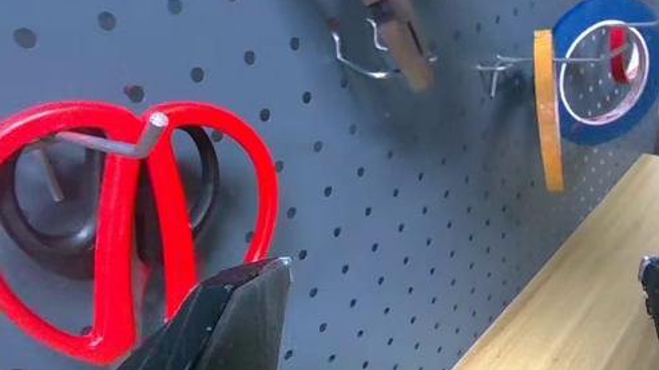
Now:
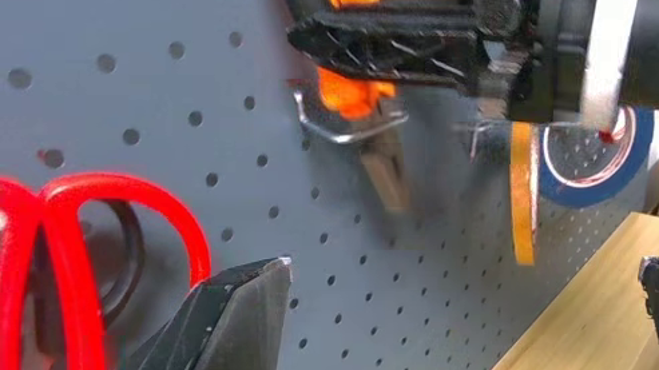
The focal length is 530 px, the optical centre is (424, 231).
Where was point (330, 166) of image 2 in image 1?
[365, 101]
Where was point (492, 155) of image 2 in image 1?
[511, 94]
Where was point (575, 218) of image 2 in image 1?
[589, 158]
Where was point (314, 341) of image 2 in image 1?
[354, 267]
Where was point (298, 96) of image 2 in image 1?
[336, 37]
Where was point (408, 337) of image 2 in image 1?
[436, 268]
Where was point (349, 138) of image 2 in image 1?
[384, 75]
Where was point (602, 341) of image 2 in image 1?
[615, 273]
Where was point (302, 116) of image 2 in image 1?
[339, 55]
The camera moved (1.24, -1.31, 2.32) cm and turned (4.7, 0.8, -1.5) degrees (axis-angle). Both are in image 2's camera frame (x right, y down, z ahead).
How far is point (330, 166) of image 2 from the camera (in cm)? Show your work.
Same point in image 1: (365, 101)
Lens distortion: small
Without the rotation = (365, 101) rotated by (-4.7, -0.8, 1.5) degrees = (361, 145)
Shift in x = 361 − 330 = 31 px
Pixels from centre = 361 − 424 = -63 px
Depth = (focal length × move right − pixels from centre × move ahead) ÷ shift = (530 × 1.24 − (-63) × 2.32) ÷ 31 = (657.2 − (-146.16)) ÷ 31 = 803.36 ÷ 31 = 25.9 cm
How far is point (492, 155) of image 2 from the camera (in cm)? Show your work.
Same point in image 1: (511, 94)
Lens distortion: small
Without the rotation = (511, 94) rotated by (-4.7, -0.8, 1.5) degrees = (505, 142)
Shift in x = 505 − 492 = 13 px
Pixels from centre = 505 − 424 = 81 px
Depth = (focal length × move right − pixels from centre × move ahead) ÷ shift = (530 × 1.24 − 81 × 2.32) ÷ 13 = (657.2 − 187.92) ÷ 13 = 469.28 ÷ 13 = 36.1 cm
